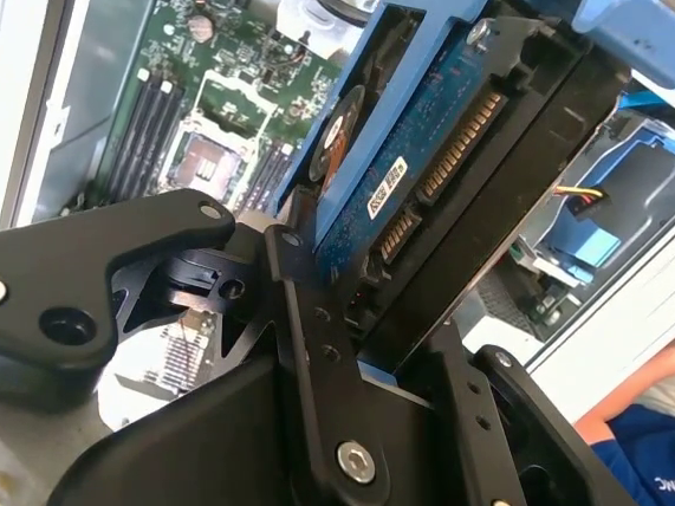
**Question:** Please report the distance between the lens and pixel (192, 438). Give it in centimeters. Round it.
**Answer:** 7

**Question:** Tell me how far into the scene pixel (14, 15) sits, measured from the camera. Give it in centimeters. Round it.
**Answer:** 41

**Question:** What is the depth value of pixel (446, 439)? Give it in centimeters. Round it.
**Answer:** 9

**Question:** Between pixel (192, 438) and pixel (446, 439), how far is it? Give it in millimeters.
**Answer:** 46

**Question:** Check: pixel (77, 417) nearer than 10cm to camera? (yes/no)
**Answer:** yes

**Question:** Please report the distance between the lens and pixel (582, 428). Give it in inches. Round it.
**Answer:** 33

